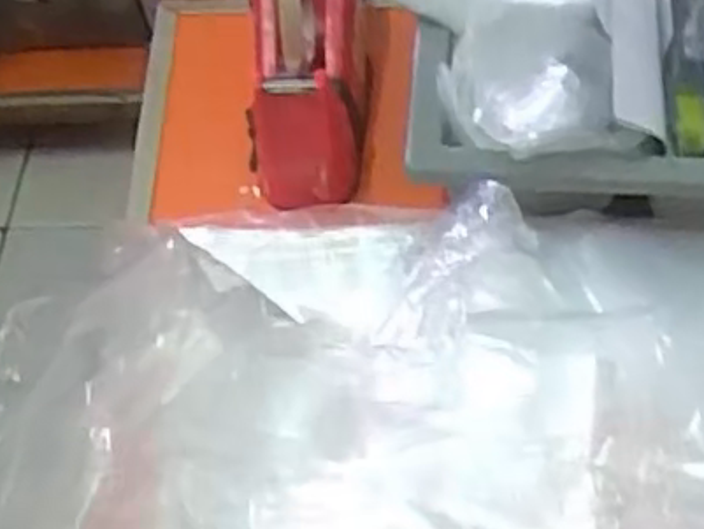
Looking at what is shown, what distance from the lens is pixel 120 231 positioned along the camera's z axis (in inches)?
22.97

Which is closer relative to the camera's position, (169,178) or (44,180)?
(169,178)

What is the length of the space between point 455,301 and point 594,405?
8.1cm

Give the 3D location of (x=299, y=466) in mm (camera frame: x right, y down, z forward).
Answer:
(-26, 100, 544)

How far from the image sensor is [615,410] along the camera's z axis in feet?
1.691

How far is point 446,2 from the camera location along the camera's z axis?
625 mm

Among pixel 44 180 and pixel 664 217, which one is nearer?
pixel 664 217

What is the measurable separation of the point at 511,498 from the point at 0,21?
127.9 cm

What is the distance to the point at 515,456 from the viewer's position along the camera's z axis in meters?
0.503

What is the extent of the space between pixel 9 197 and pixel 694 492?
4.408 ft

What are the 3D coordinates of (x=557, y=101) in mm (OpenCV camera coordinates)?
(107, -85, 550)

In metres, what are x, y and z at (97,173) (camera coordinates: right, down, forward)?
(-0.390, -0.141, 1.634)

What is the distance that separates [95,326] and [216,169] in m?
0.527

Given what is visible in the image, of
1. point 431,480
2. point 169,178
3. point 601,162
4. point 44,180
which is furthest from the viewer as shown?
point 44,180

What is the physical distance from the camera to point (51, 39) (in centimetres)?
155.4

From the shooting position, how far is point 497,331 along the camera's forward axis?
1.782 feet

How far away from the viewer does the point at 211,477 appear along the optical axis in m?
0.550

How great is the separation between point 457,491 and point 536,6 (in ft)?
0.889

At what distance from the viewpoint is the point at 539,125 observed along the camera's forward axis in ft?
1.802

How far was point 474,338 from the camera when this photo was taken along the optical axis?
52.3 centimetres

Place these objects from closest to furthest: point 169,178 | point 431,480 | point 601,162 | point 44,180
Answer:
point 431,480 < point 601,162 < point 169,178 < point 44,180

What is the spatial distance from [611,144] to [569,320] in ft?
0.344

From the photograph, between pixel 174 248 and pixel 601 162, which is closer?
pixel 174 248
